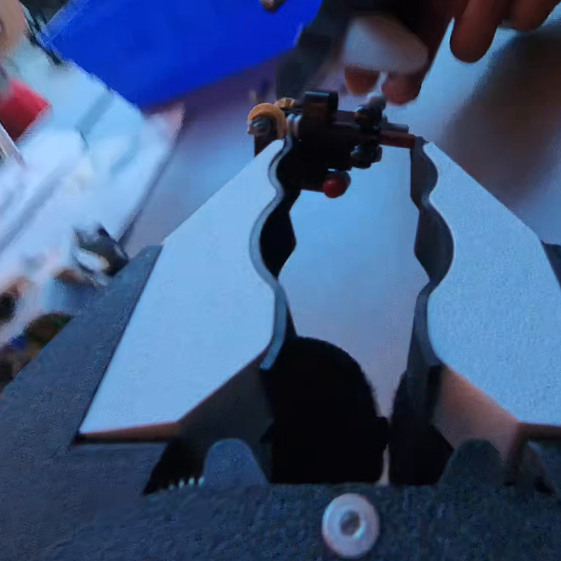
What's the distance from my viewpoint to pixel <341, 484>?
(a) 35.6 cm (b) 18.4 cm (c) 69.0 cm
b
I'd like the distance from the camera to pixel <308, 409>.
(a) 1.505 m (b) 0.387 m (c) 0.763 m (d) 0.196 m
d
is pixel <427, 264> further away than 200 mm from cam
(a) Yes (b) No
b
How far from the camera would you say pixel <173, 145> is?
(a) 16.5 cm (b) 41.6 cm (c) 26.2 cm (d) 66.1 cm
b
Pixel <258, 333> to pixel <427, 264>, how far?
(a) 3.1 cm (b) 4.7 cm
b
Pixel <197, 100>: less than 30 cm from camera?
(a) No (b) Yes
a
